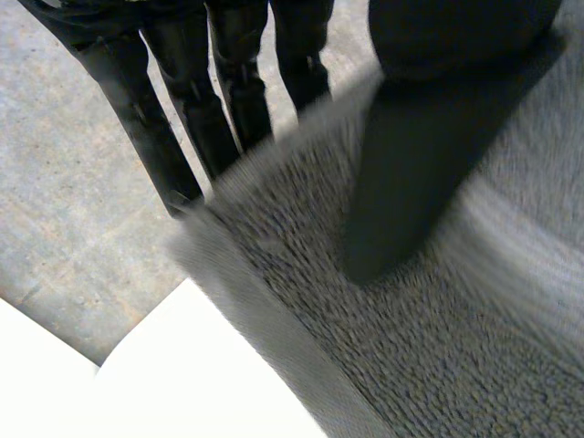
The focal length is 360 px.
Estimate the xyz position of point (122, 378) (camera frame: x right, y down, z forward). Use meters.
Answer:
(-0.200, 0.184, 0.418)

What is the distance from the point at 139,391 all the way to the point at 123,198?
0.26 meters

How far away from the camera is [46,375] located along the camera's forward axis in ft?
1.41

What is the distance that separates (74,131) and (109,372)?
319 millimetres

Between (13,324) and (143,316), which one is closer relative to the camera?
(13,324)

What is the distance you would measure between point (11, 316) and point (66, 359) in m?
0.09

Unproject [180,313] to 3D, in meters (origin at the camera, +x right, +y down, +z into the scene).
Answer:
(-0.143, 0.116, 0.454)

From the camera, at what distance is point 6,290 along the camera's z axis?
482mm

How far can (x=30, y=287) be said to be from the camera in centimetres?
49.0

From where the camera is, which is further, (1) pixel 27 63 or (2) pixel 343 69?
(2) pixel 343 69

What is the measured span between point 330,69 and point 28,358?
562 millimetres

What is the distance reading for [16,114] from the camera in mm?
447

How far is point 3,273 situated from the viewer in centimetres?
47.8

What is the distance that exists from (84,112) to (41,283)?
9.54 inches

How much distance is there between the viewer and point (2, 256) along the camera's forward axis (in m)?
0.47

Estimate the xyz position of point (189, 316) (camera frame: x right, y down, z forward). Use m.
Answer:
(-0.123, 0.112, 0.426)

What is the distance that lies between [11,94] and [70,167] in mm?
106

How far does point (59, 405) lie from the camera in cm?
41.2

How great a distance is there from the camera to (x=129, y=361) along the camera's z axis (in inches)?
17.55

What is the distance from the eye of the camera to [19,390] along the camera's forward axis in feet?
1.28
